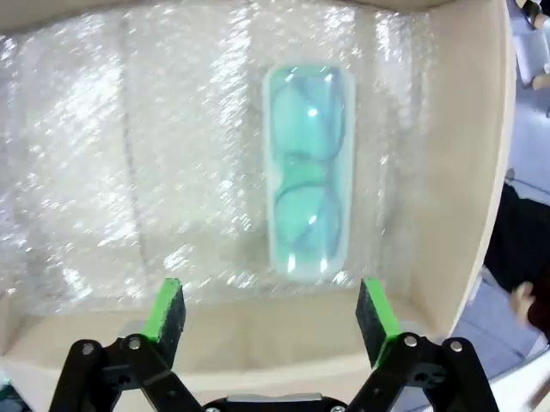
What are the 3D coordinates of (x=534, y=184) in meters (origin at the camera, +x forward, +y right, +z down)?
(1.387, 1.547, -0.161)

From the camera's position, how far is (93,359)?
78mm

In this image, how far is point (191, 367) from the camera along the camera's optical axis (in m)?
0.190

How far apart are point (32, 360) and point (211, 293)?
0.545 ft

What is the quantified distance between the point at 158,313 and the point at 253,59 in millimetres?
171

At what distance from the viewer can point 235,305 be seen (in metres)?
0.253

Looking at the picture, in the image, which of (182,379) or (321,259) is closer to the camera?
(182,379)

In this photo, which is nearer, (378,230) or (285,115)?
(285,115)

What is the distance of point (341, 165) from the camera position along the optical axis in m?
0.210

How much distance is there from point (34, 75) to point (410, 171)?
302 mm

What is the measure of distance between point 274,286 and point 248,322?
0.040 metres

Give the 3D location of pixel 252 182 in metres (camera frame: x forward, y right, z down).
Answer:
(0.229, -0.017, -0.022)

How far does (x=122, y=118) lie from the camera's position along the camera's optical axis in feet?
0.643

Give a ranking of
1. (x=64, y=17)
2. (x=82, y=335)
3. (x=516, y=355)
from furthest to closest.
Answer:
(x=516, y=355)
(x=82, y=335)
(x=64, y=17)

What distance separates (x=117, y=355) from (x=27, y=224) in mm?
195

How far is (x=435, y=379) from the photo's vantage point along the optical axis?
8.4 centimetres

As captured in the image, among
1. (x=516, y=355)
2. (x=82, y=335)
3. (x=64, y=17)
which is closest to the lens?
(x=64, y=17)

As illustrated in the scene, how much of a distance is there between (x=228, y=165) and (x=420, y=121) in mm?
149

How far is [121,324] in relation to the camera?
22.4 centimetres

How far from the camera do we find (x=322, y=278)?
0.263 m

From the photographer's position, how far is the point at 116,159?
0.205 metres

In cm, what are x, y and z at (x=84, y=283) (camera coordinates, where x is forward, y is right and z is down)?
(22.7, -16.4, 6.2)

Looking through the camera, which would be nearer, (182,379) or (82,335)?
(182,379)
